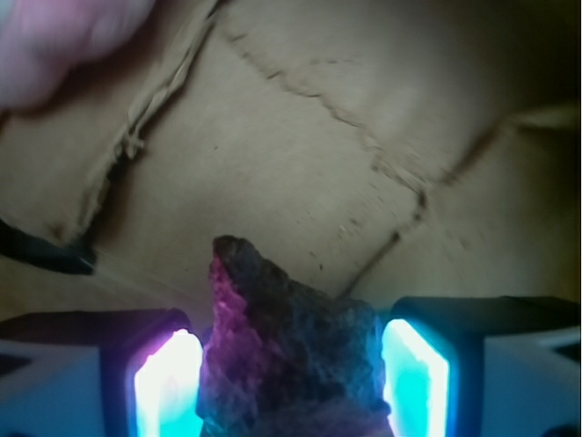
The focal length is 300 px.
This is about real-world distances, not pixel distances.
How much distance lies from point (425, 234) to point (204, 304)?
0.105 metres

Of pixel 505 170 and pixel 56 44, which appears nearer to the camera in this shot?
pixel 56 44

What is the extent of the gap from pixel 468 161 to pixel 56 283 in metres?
0.185

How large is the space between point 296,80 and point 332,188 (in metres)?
0.045

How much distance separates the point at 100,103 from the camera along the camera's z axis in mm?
104

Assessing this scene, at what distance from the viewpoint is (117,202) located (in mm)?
121

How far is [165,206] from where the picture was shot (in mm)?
123

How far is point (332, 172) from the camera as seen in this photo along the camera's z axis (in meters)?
0.126

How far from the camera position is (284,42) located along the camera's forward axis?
0.107 meters

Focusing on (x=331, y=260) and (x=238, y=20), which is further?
(x=331, y=260)

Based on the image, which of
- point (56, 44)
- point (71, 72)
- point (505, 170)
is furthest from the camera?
point (505, 170)

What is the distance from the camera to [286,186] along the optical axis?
12.5cm

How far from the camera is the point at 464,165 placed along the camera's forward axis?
126 mm

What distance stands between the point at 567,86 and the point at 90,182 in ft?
0.655

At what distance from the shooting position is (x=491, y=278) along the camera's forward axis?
142 mm

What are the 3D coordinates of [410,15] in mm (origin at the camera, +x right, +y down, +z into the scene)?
(51, -78, 107)

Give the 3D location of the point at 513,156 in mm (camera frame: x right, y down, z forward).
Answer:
(105, -29, 125)

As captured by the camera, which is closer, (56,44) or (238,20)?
(56,44)

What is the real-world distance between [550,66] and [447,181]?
0.069 m

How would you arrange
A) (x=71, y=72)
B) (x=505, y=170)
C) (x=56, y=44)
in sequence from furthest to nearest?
(x=505, y=170)
(x=71, y=72)
(x=56, y=44)

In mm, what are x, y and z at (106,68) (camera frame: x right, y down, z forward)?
(-61, -55, 102)

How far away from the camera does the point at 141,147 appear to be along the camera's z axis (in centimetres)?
11.5

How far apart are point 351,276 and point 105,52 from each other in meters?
0.126
